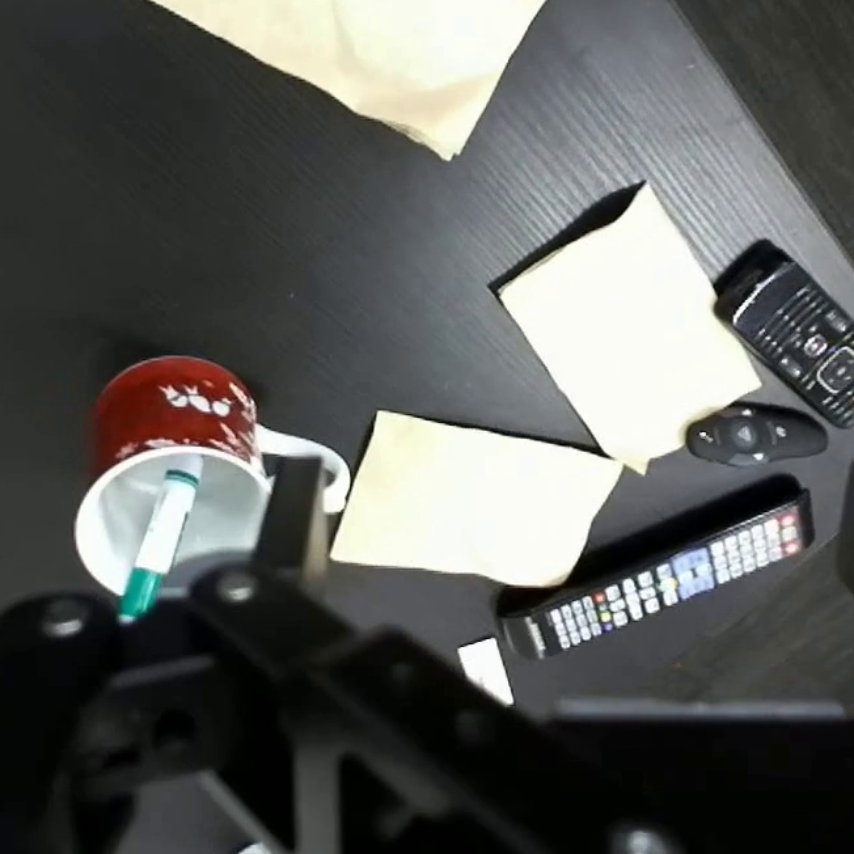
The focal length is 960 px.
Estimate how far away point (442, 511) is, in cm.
60.7
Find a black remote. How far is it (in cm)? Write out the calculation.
Pixel: (778, 308)
Opposite edges: (771, 369), (835, 305)
Span in the image = √((835 − 771)² + (369 − 305)²) = 91 px
Actual span ≈ 5.3 cm
Distance = focal length × actual span / span in the image = 960 × 5.3 / 91 = 55.9 cm
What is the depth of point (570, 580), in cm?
66.3
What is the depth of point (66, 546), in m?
0.56
